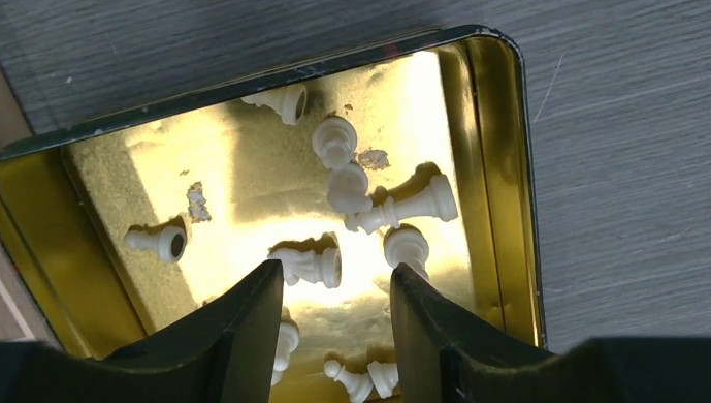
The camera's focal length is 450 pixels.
The point at (109, 80) is at a depth of 6.8 inches.
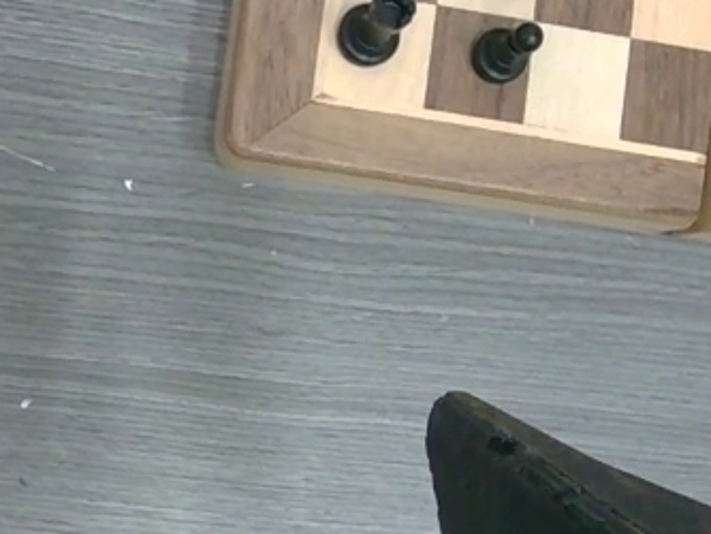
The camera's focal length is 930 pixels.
The point at (586, 372) is at a depth of 12.4 inches.
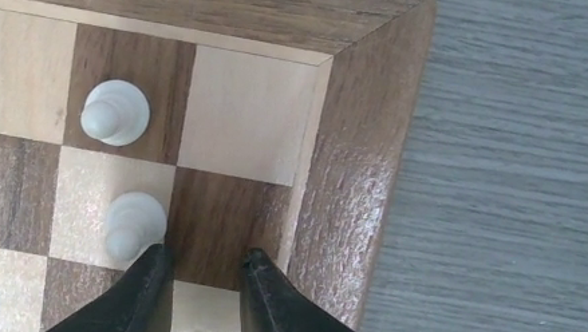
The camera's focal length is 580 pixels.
The point at (414, 305) is at a depth of 7.2 inches.
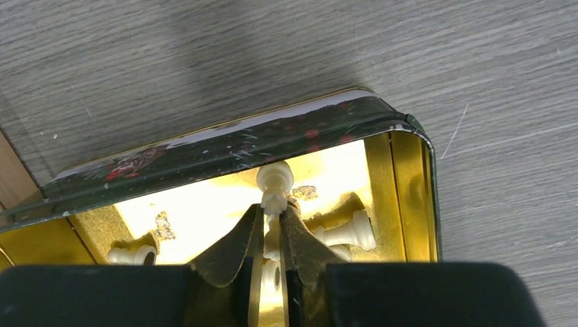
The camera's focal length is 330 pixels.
The point at (419, 17) is at a depth of 5.4 inches.
